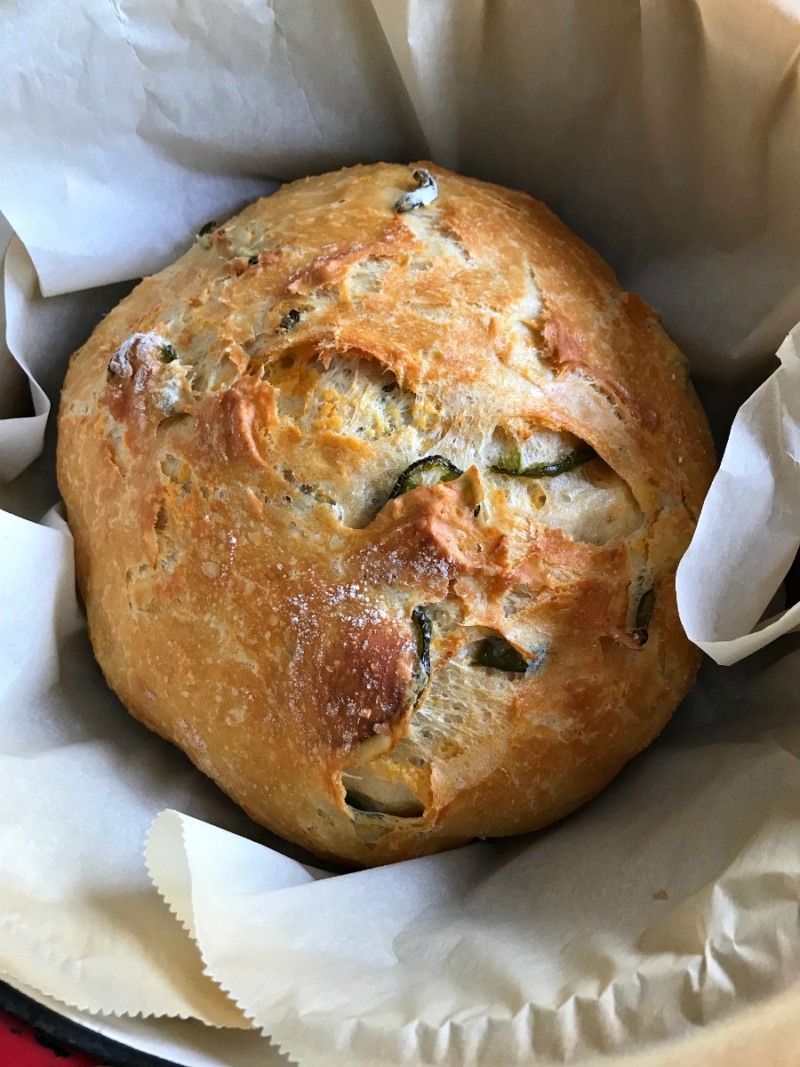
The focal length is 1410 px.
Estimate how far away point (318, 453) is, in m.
0.407
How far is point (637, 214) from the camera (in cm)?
47.8
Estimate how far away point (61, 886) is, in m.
0.400
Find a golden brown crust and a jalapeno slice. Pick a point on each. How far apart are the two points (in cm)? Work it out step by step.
Golden brown crust: at (336, 564), depth: about 40.1 cm
Jalapeno slice: at (545, 468), depth: about 41.1 cm
Offset in the image plane: about 6.6 cm
Depth offset = 41.1 - 40.1 = 1.0 cm
Straight-line distance = sqrt(offset in the image plane^2 + depth offset^2) = sqrt(6.6^2 + 1.0^2) = 6.7 cm
